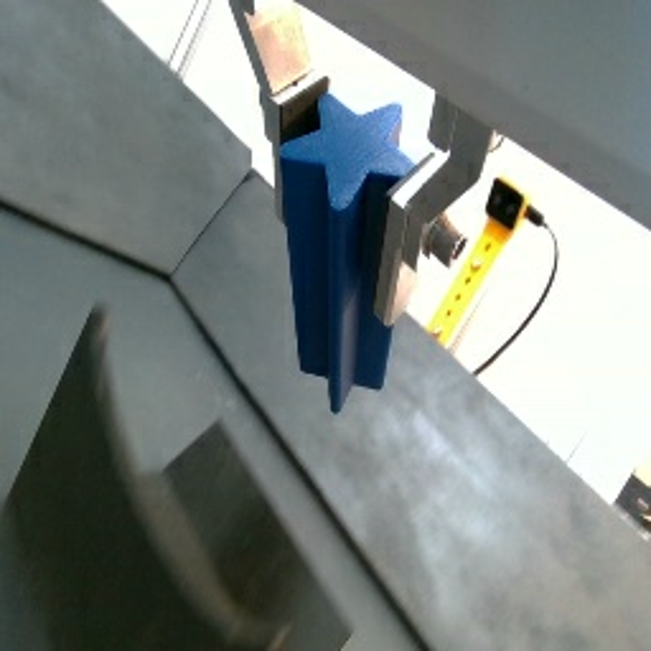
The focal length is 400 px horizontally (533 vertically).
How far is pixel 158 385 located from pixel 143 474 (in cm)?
9.0

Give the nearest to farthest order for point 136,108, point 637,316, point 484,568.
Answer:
point 484,568 < point 136,108 < point 637,316

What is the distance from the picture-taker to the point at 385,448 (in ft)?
1.215

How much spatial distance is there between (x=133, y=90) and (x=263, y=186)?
0.200 meters

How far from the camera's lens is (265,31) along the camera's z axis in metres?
0.121

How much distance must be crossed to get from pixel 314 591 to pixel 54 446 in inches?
5.05

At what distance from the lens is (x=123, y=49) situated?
44.3 cm

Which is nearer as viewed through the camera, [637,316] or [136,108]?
[136,108]

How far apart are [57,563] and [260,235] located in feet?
1.380

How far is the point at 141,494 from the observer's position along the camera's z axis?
13.2cm

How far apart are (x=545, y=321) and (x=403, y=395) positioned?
0.976ft

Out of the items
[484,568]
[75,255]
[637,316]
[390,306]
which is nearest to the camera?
[390,306]

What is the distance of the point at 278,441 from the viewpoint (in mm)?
378

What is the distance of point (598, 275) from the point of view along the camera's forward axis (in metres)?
0.545

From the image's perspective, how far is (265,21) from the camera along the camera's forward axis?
120 mm

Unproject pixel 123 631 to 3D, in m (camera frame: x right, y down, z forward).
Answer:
(-0.062, 0.072, 0.125)

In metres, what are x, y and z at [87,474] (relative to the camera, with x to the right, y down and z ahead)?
(-0.084, 0.040, 0.145)

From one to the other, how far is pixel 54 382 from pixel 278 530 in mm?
148

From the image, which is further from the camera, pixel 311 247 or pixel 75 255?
pixel 75 255

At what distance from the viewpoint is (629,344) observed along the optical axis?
530 millimetres

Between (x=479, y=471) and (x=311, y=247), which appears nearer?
(x=311, y=247)

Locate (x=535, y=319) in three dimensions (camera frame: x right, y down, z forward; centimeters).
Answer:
(31.6, -1.0, 57.5)

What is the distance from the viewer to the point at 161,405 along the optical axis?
0.293 meters
